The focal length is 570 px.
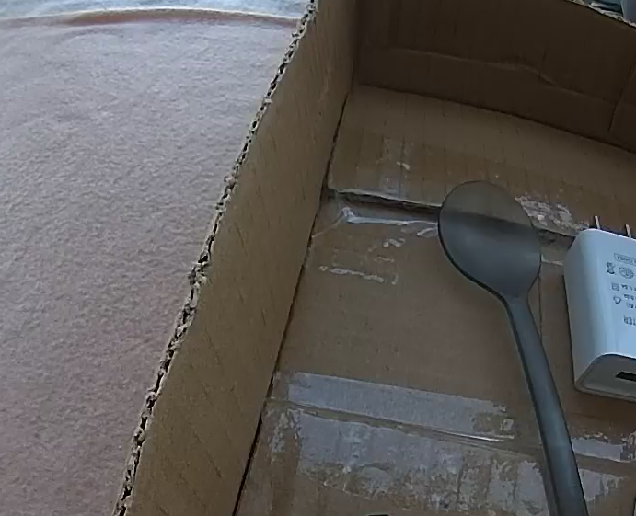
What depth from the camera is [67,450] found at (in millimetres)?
136

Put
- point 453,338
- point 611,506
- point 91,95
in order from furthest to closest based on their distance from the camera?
point 91,95 > point 453,338 > point 611,506

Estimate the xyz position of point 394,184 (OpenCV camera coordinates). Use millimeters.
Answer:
(27, -27, 199)

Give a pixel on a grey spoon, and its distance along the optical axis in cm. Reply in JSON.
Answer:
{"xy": [534, 364], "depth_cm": 15.3}

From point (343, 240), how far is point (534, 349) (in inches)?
2.70

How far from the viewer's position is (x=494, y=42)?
0.23 metres

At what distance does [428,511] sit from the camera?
0.411ft

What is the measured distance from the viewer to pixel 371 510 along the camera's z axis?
0.12 metres

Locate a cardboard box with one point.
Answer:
(170,373)

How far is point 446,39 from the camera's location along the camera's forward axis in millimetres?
229

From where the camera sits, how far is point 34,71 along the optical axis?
27.5cm

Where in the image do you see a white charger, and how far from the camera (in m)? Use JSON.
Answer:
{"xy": [626, 318], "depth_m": 0.143}

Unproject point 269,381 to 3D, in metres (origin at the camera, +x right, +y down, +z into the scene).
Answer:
(-0.013, 0.032, 0.144)

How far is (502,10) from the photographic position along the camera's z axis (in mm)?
214

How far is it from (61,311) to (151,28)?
205 millimetres

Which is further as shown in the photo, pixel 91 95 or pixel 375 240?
pixel 91 95

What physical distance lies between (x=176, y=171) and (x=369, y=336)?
103mm

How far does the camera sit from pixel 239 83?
0.842 ft

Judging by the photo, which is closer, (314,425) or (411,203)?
(314,425)

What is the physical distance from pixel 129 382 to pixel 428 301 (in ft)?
0.30
